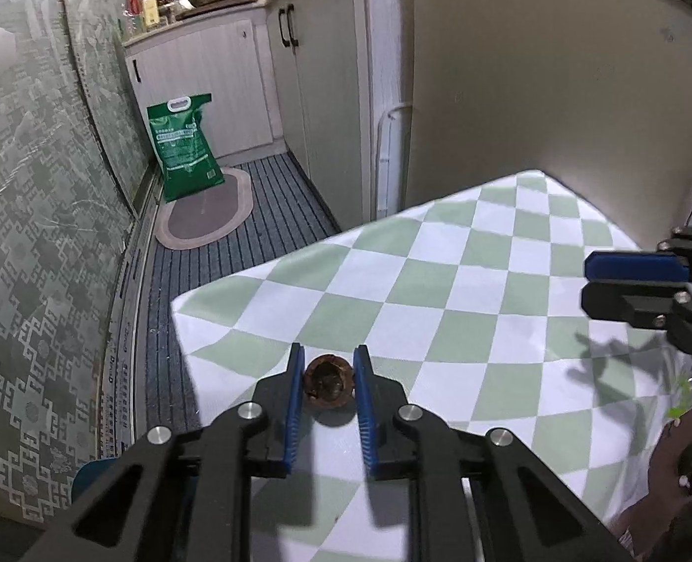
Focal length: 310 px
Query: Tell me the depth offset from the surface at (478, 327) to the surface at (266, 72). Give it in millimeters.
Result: 868 mm.
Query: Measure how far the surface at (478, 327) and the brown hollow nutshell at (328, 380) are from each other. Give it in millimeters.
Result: 79 mm.
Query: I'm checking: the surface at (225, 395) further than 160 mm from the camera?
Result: No.
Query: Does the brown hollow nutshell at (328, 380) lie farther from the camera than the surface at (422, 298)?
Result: No.
